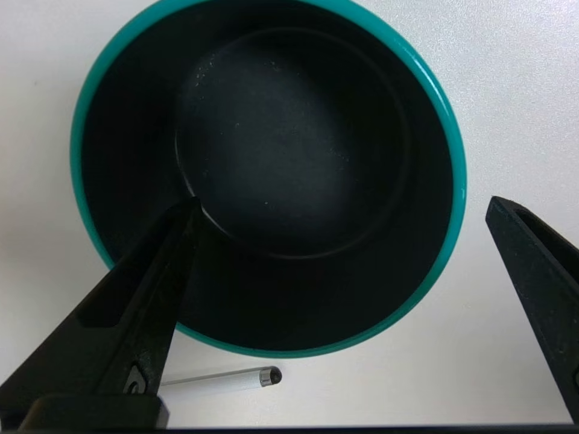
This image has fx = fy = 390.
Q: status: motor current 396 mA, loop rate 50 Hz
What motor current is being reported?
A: The reported motor current is 396 mA.
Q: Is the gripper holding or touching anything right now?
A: Not gripping anything; one finger overlaps a container
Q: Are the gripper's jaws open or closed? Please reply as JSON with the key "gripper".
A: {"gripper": "open"}
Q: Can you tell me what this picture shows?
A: A round container with a dark interior and a teal rim sits on a pale surface between two black gripper fingers, with a slim white pen-like object nearby.
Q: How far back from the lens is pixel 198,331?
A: About 5 in
